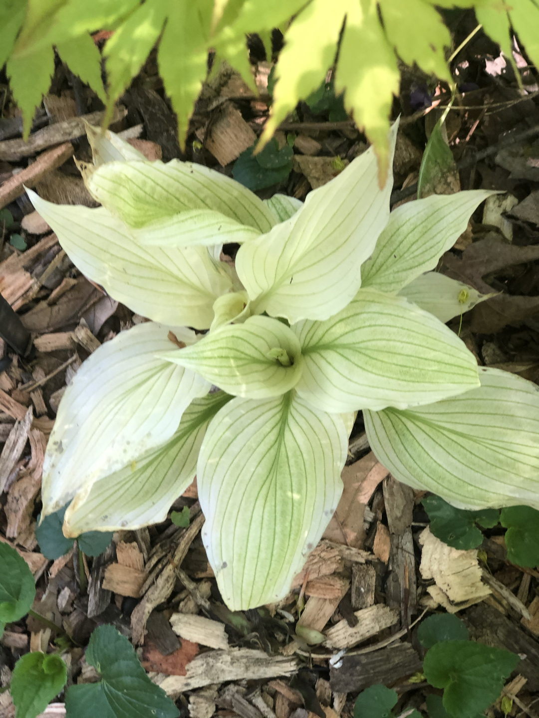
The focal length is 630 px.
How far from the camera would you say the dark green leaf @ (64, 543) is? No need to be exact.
~36 cm
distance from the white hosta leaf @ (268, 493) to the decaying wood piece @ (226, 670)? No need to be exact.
~17 cm
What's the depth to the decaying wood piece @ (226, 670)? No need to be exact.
~38 cm
